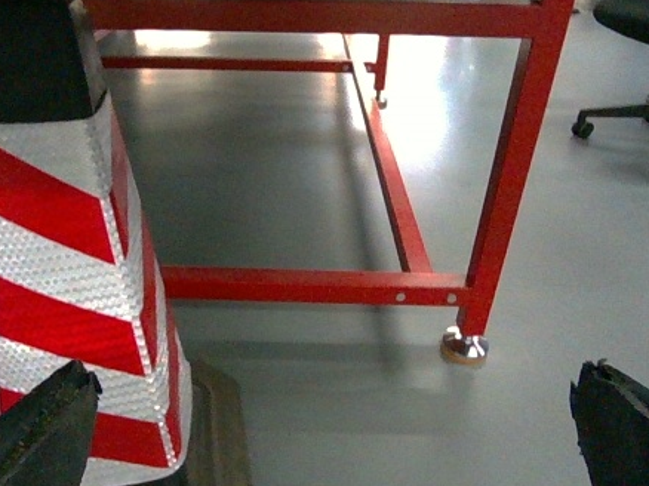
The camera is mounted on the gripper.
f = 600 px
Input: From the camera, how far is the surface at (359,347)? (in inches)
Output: Roughly 40.7 inches
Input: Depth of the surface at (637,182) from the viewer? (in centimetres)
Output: Roughly 168.1 centimetres
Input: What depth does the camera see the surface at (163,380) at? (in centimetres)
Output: Roughly 63.7 centimetres
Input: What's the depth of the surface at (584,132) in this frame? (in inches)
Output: Roughly 76.4 inches
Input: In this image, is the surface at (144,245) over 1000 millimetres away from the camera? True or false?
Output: False
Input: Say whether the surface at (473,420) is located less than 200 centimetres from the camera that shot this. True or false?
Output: True
